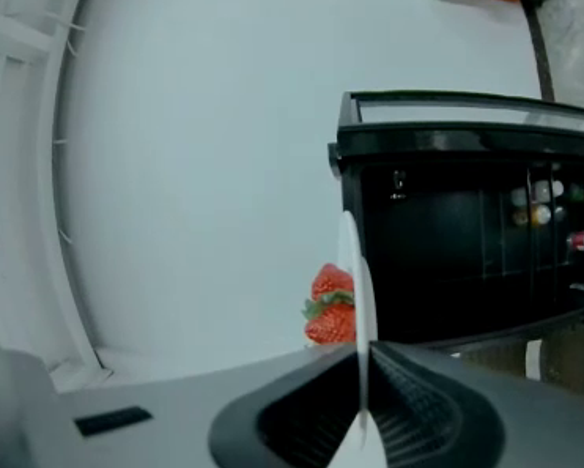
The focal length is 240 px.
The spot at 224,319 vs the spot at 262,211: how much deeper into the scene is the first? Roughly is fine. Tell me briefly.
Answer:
By about 16cm.
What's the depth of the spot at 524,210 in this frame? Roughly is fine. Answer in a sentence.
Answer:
That's 50cm.
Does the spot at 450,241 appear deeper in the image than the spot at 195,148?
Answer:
No.
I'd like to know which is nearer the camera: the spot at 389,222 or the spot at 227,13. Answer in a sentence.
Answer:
That's the spot at 389,222.
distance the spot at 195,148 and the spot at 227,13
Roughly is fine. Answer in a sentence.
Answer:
My estimate is 67cm.
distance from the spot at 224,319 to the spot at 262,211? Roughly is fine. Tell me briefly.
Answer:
Around 57cm.
